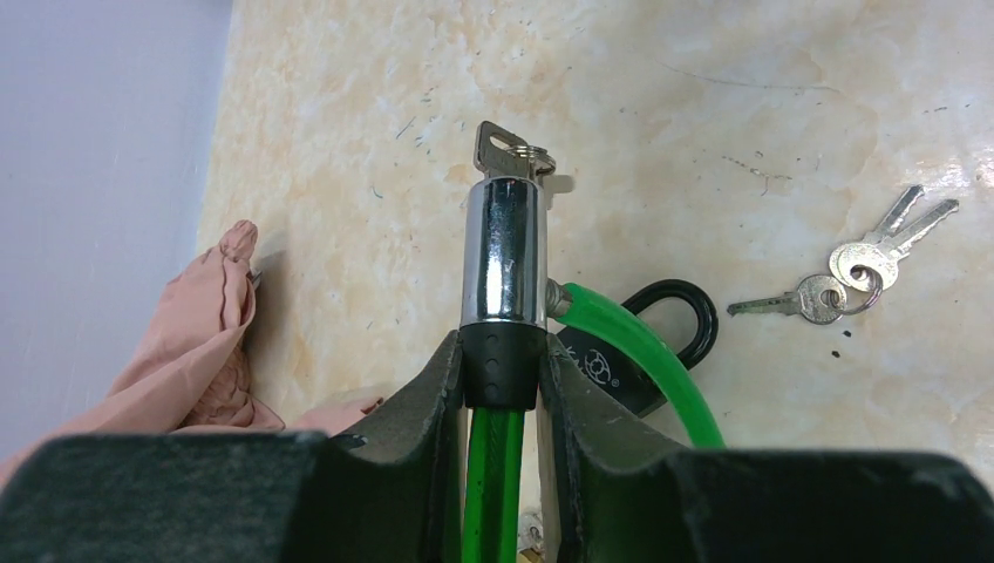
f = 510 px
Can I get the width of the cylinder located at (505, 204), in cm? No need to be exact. Maybe 2 cm.
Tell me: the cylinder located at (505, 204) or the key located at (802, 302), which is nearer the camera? The cylinder is closer.
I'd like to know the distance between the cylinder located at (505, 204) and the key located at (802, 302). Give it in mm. Somewhere around 142 mm.
